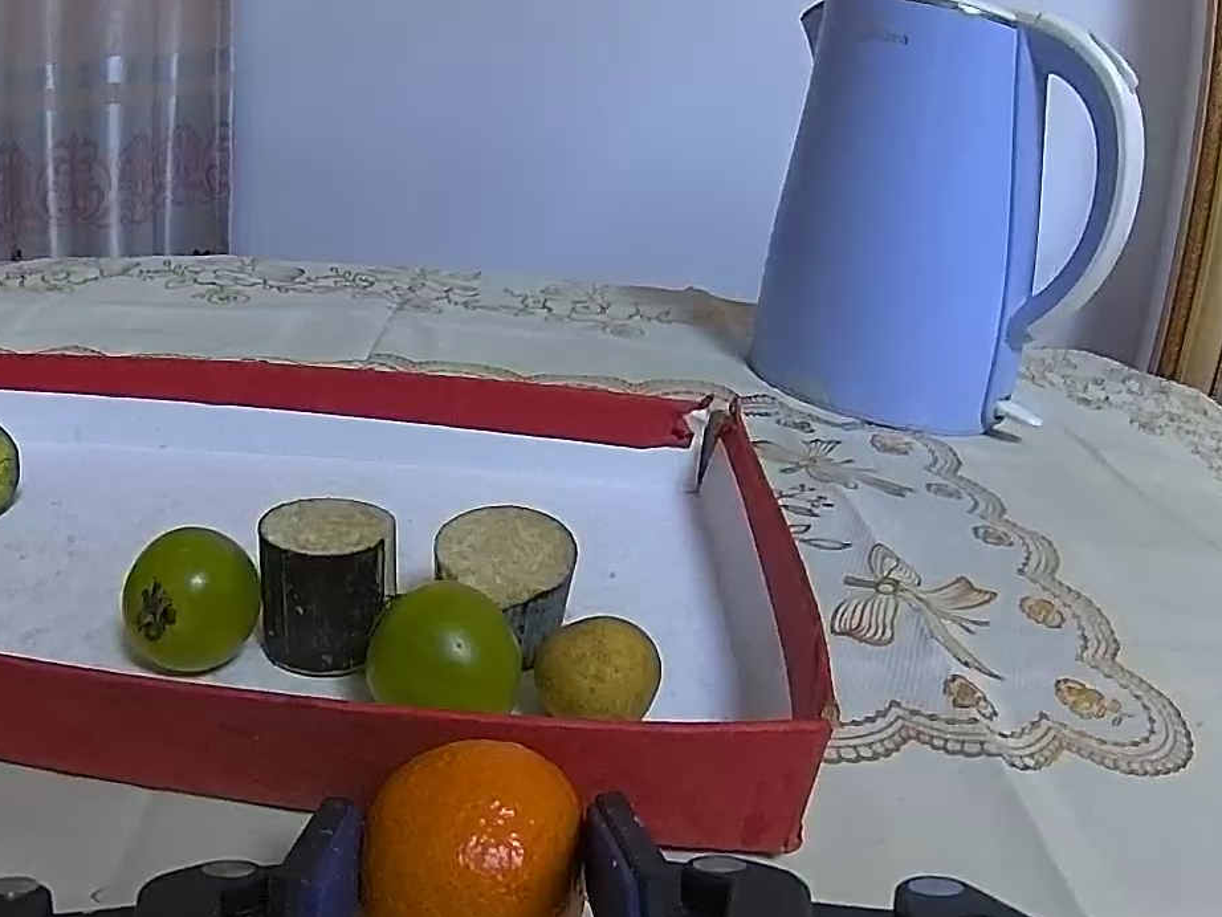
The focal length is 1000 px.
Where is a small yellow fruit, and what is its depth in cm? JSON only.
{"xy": [597, 667], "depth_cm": 21.7}
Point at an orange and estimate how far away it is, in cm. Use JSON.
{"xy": [471, 865], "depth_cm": 13.3}
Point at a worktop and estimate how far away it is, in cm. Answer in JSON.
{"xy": [1078, 830], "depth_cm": 20.8}
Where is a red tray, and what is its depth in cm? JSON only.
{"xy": [241, 730], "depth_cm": 18.5}
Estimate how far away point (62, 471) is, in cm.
33.6
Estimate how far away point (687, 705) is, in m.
0.243
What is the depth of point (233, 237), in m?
1.380
